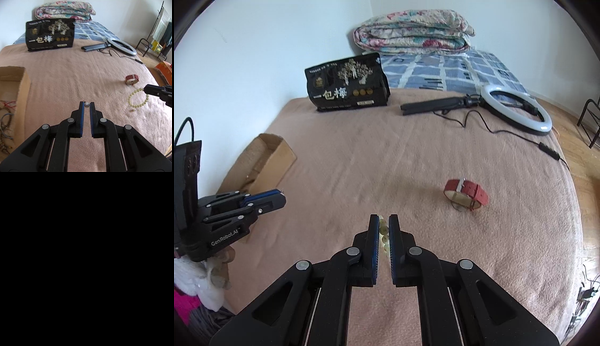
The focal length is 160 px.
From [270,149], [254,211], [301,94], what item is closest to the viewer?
[254,211]

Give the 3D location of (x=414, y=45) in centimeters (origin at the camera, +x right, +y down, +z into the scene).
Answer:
(19.2, -79.2, 74.6)

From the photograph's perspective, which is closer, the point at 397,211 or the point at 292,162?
the point at 397,211

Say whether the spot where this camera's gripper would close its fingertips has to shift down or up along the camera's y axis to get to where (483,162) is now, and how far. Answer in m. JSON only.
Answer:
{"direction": "up", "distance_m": 0.063}

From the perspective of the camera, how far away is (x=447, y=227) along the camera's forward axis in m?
0.21

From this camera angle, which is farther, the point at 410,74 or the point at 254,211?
the point at 410,74

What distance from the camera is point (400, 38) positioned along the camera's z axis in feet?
2.39

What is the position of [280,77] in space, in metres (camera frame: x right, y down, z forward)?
(-0.434, -0.418, 0.499)

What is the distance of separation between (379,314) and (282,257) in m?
0.18

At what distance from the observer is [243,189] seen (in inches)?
12.98

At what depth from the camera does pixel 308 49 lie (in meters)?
0.56

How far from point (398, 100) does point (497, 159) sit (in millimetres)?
302

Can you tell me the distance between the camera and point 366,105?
42.2 centimetres

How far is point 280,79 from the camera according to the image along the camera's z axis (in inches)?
19.67

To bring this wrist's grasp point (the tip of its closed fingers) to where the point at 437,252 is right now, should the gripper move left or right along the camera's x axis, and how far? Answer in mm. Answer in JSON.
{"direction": "right", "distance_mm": 70}

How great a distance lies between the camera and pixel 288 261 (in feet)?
0.70

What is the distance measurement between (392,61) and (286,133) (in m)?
0.67

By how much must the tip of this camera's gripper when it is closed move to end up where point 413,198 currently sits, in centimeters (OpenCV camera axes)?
(4.4, -0.4, 11.6)

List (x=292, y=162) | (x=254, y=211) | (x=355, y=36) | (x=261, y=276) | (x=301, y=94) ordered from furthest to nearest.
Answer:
(x=355, y=36)
(x=301, y=94)
(x=292, y=162)
(x=261, y=276)
(x=254, y=211)

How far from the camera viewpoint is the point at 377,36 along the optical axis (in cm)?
74.3

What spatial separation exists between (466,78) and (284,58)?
2.533 feet

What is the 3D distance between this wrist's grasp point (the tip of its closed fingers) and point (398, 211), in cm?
11.2

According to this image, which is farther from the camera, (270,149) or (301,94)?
(301,94)

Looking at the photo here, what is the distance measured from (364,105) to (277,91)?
1.407 feet

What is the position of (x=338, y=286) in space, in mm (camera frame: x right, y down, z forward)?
(-17, 41, 50)

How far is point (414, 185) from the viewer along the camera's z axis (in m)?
0.26

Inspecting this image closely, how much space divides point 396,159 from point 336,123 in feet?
0.70
